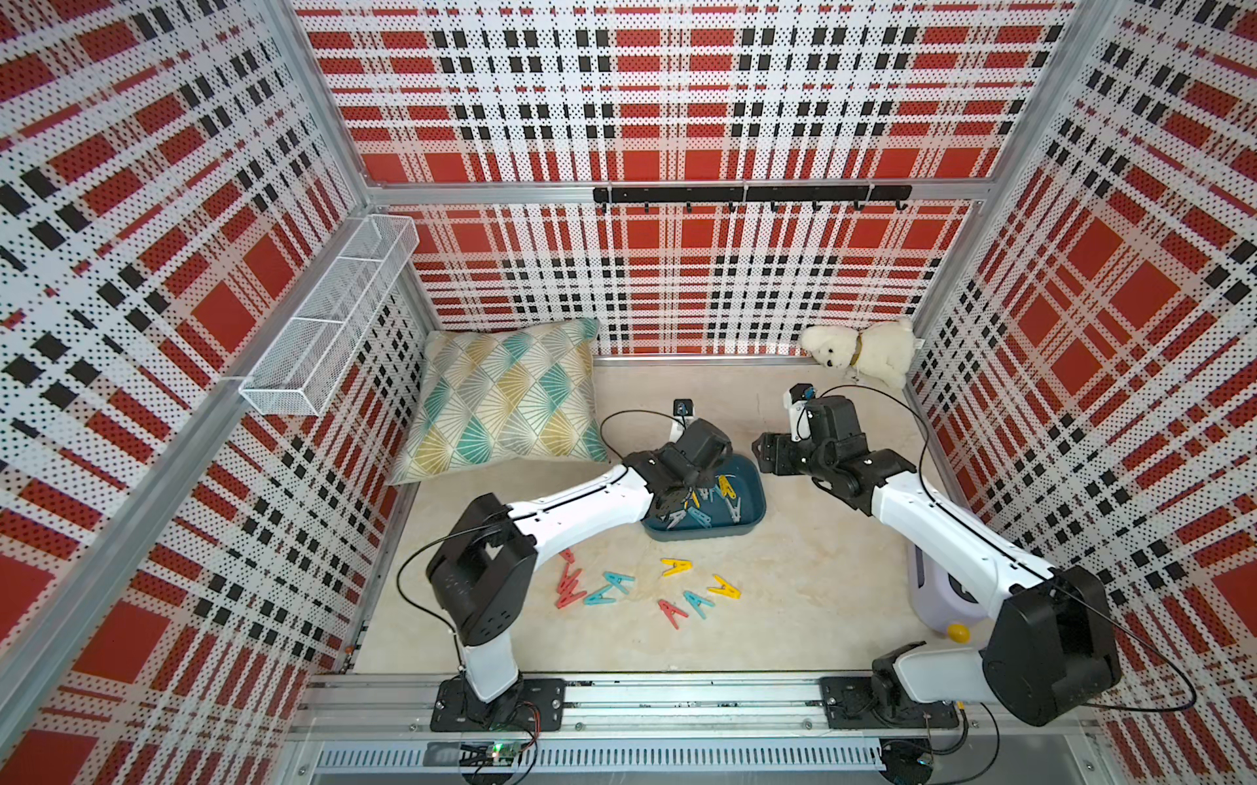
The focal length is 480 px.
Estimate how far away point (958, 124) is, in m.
0.85
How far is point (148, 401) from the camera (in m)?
0.54
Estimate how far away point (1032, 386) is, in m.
0.86
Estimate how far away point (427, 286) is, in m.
1.12
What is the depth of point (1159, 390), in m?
0.64
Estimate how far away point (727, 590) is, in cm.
86.2
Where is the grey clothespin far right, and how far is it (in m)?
(736, 511), 0.954 m
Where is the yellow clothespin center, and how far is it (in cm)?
(677, 566), 88.8 cm
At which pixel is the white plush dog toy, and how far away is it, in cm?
(886, 351), 115.8 cm
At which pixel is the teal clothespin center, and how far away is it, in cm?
(698, 601), 85.1 cm
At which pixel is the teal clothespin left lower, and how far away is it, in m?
(593, 598), 0.850 m
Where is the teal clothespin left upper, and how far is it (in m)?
(618, 579), 0.880 m
